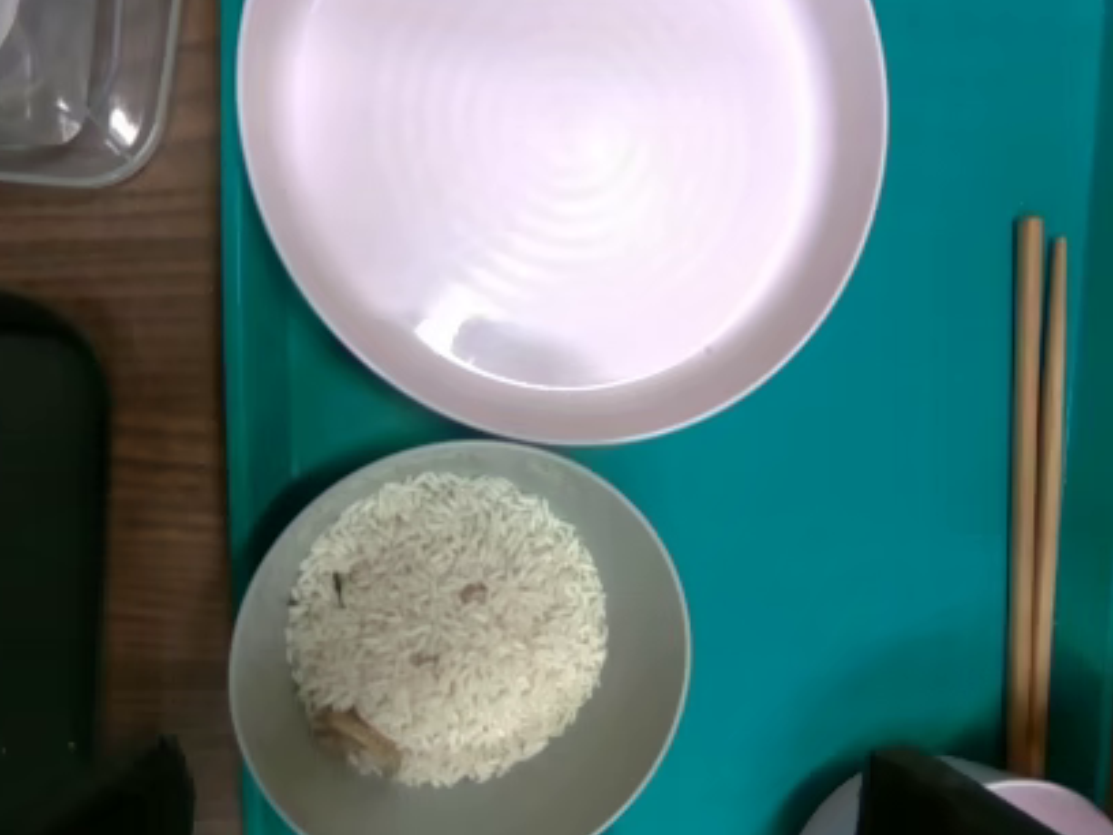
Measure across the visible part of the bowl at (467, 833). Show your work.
Real span ≈ 12.2 cm
Opposite edges: (230, 664), (688, 664)
Apparent span = 688 − 230 = 458 px
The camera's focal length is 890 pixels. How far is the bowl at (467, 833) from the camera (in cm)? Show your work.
Depth = focal length × real span / apparent span = 890 × 12.2 / 458 = 23.7 cm
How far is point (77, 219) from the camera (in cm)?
24.2
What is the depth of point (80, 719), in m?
0.256
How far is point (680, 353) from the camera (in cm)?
27.6
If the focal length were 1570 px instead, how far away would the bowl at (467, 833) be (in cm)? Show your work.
Depth = focal length × real span / apparent span = 1570 × 12.2 / 458 = 41.8 cm
